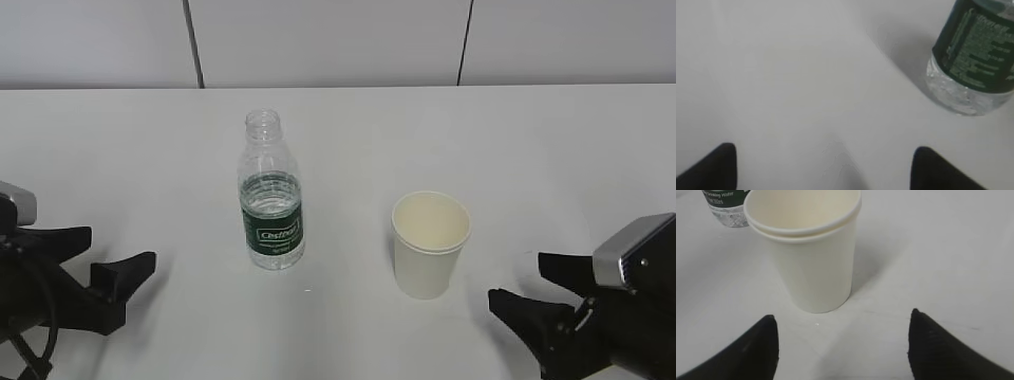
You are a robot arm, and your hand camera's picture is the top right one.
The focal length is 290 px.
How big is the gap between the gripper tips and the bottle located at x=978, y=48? It measures 11.6 centimetres.
